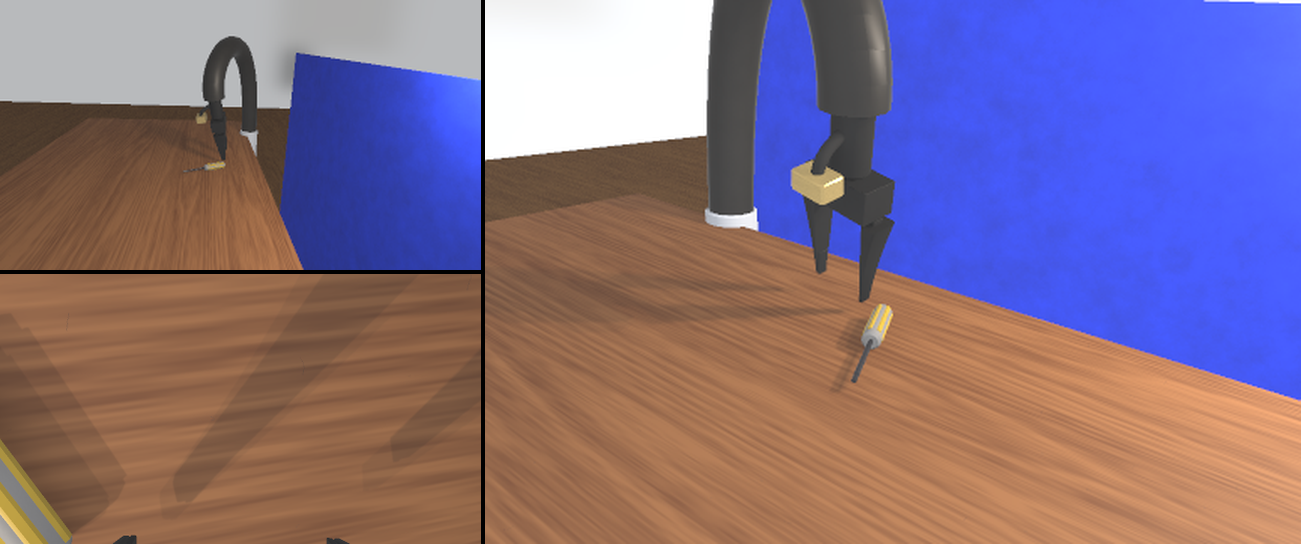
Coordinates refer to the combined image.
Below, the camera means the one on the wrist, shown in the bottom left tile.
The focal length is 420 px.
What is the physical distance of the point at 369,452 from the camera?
0.195 meters

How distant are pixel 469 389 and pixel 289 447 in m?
0.090

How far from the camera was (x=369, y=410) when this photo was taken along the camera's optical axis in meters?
0.191

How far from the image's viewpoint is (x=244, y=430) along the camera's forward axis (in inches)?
6.97

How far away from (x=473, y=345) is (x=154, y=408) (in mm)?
145

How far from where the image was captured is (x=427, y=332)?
0.191 meters

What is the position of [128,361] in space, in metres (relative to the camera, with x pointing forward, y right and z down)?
(0.160, -0.043, -0.018)

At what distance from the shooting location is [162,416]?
0.548 feet

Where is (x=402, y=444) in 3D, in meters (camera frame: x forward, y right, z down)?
(0.199, 0.074, 0.017)

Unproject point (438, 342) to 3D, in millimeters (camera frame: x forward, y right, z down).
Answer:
(193, 87, -29)

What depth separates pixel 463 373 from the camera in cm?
19.9

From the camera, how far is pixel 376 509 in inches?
7.93

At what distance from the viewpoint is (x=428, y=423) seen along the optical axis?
200 mm

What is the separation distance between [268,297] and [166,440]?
0.070 m

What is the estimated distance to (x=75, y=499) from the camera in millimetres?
164
